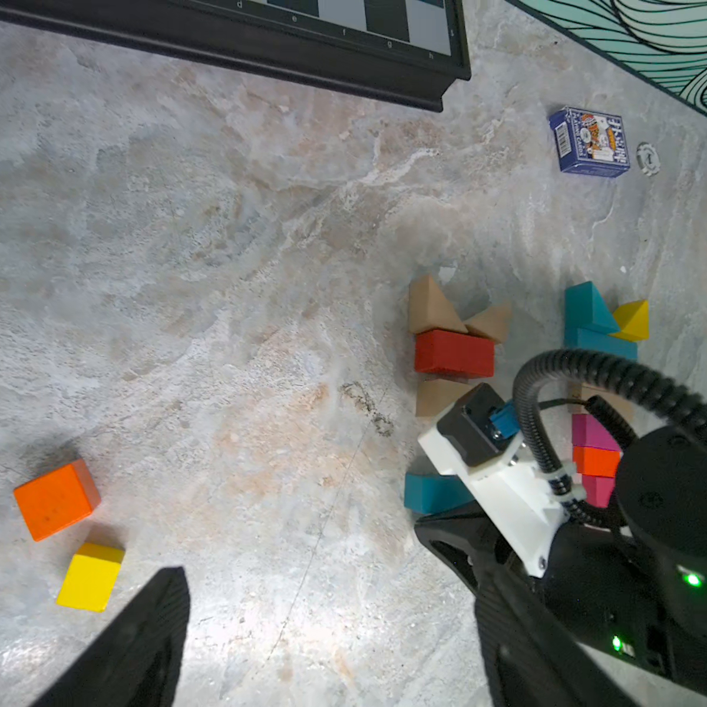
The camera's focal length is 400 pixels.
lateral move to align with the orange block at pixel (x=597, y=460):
right by 0.258 m
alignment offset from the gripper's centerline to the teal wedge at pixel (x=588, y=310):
right by 0.252 m, down by 0.044 m
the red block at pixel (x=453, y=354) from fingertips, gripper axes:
right by 0.099 m, down by 0.051 m, forward by 0.222 m
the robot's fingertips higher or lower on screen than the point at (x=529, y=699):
higher
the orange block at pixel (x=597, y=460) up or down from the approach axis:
down
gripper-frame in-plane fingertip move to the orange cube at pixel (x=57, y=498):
left by 0.146 m, down by 0.070 m
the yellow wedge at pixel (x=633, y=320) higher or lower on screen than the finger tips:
higher
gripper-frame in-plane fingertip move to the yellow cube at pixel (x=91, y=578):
left by 0.131 m, down by 0.111 m
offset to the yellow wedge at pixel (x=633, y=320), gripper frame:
right by 0.308 m, down by 0.059 m, forward by 0.313 m
